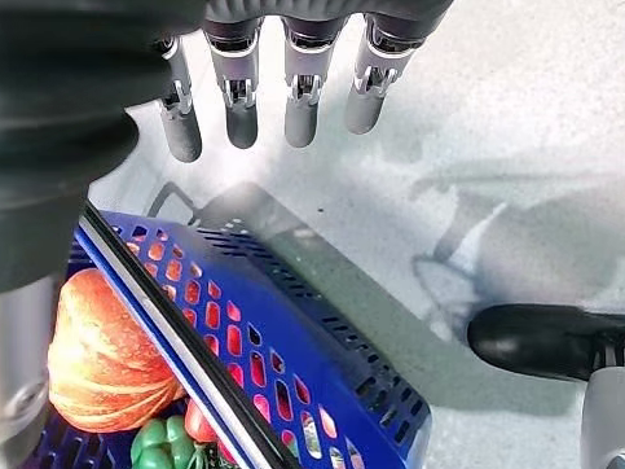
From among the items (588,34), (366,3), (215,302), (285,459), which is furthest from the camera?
(588,34)

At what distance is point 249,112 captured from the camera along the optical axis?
16.5 centimetres

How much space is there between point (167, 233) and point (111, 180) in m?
0.585

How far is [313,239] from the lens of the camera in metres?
0.647

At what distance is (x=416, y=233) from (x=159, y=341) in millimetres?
424

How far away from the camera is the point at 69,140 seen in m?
0.051

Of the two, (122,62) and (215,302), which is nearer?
(122,62)

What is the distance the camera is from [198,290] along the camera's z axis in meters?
0.313

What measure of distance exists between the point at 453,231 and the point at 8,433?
55.6cm

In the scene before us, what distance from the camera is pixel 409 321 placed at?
586 mm

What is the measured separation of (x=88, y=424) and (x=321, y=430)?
0.254 m

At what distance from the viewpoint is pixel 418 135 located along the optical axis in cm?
59.1

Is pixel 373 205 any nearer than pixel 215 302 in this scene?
No

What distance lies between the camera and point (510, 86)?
551 millimetres

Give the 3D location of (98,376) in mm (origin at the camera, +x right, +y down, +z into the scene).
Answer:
(-189, 126, 347)

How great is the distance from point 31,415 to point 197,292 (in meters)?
0.238

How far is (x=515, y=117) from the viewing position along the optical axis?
1.800ft

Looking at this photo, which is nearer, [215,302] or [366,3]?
[366,3]

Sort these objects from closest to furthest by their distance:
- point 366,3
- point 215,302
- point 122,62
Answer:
point 122,62, point 366,3, point 215,302

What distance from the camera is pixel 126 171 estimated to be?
2.729ft

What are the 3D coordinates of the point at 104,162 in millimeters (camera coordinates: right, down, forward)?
(-30, -10, 57)

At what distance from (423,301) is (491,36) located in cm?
35.1

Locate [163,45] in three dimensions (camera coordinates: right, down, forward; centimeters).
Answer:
(-3.7, -4.7, 9.9)
